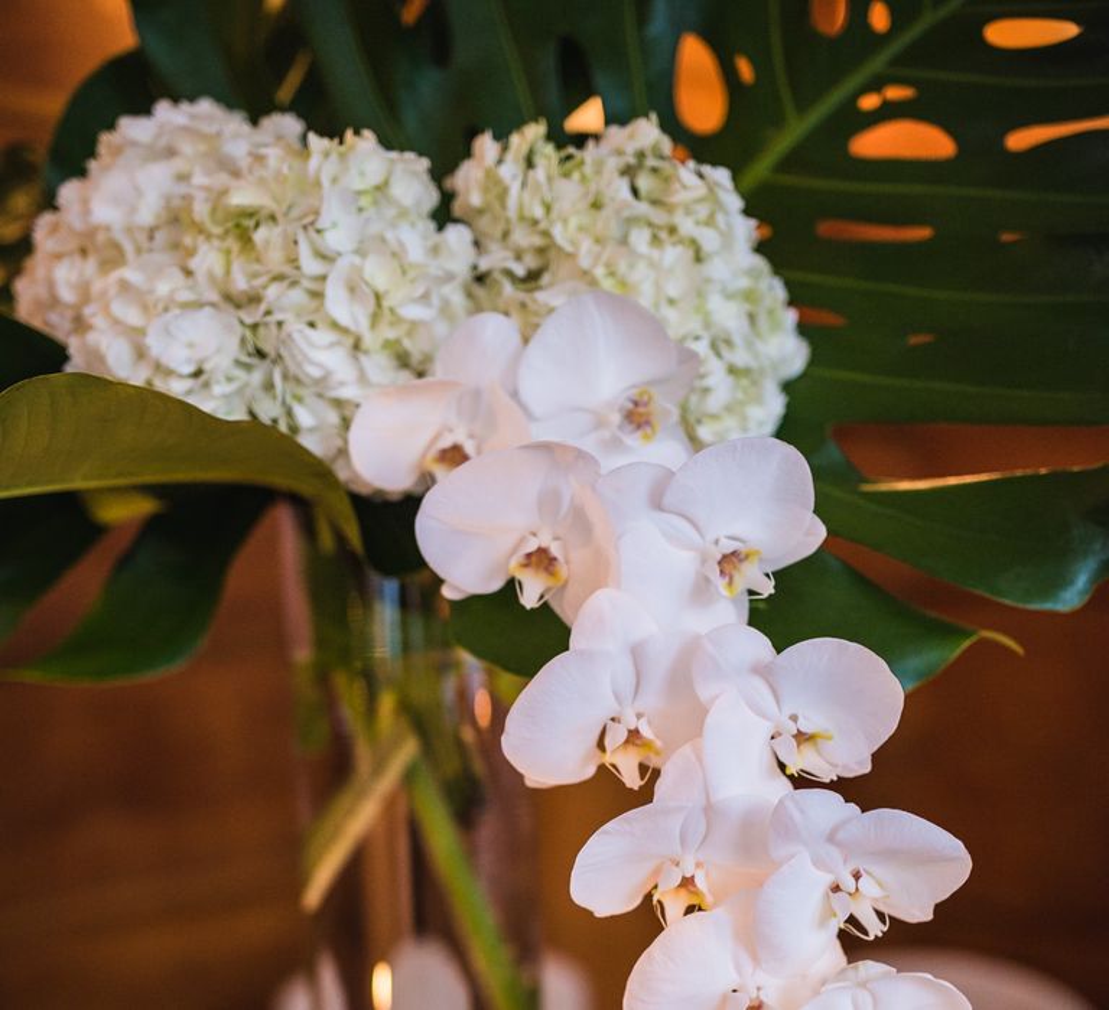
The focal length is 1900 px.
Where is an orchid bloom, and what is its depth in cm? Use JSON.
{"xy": [711, 527], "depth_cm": 72.0}
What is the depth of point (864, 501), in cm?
91.8
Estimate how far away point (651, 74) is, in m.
0.99
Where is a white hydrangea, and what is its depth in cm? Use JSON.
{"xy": [249, 269], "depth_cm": 84.0}
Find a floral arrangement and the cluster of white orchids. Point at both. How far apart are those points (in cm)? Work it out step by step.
Floral arrangement: pixel (542, 491), depth ~ 74.2 cm
Cluster of white orchids: pixel (667, 655), depth ~ 70.8 cm
Offset in the image plane ~ 7.7 cm
Depth offset = 74.2 - 70.8 = 3.4 cm
Total distance = sqrt(offset in the image plane**2 + depth offset**2) = sqrt(7.7**2 + 3.4**2) = 8.4 cm
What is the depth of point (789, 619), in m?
0.82
